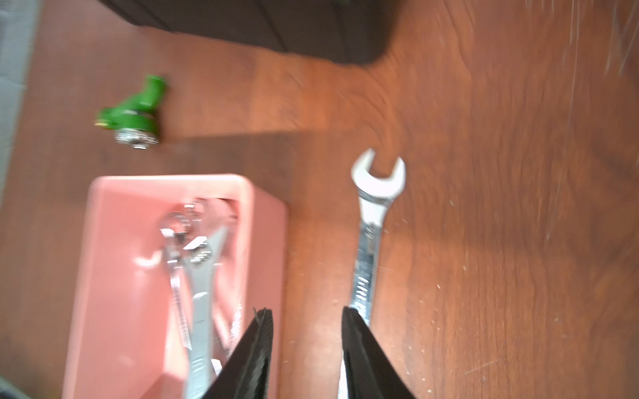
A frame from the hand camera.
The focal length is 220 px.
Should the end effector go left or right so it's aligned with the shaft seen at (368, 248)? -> Should be right.
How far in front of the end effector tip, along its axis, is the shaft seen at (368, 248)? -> That'd be 0.090 m.
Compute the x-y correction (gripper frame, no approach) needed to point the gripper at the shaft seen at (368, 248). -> Move 0.047 m to the right and 0.033 m down.
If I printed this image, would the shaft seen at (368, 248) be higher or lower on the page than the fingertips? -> In the image, the shaft seen at (368, 248) appears higher than the fingertips.
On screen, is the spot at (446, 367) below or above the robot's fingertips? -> In the image, the spot at (446, 367) is below the robot's fingertips.
